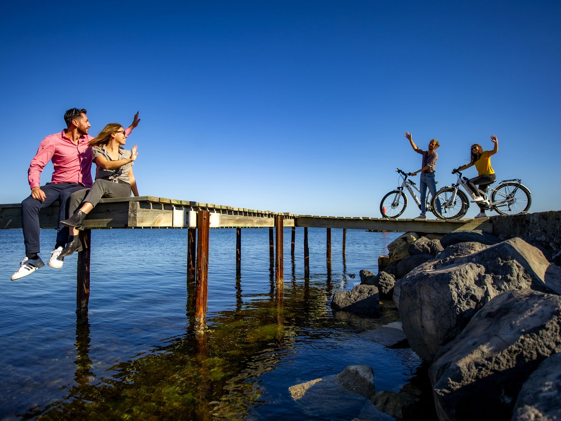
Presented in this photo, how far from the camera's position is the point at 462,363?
2.90 metres

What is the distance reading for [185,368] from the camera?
218 inches

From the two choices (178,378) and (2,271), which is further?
(2,271)

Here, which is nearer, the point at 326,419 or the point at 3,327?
the point at 326,419

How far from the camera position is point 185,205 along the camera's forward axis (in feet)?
23.0

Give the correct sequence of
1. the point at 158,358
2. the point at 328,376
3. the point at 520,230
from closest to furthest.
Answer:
the point at 328,376, the point at 158,358, the point at 520,230

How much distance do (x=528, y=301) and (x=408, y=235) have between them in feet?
37.7

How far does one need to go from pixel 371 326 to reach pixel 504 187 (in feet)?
22.4

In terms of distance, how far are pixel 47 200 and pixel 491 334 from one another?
21.2 feet

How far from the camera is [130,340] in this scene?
268 inches

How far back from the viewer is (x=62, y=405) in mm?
4361

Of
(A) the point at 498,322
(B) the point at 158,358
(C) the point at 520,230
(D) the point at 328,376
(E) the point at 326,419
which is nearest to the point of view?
(A) the point at 498,322

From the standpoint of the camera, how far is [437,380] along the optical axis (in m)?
3.17

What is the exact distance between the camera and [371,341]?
685 cm

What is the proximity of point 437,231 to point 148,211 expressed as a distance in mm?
10894

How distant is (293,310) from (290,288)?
3366mm

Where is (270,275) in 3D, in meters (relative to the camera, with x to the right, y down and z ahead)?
(-0.49, 2.94, 15.63)

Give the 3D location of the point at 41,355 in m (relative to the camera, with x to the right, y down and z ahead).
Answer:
(-4.22, 2.57, 5.99)

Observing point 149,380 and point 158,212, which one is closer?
point 149,380

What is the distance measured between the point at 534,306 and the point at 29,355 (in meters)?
7.46

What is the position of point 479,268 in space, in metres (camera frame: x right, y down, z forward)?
(2.57, 0.75, 4.55)

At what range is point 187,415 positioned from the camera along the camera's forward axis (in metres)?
4.18

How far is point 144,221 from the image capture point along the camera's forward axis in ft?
19.1
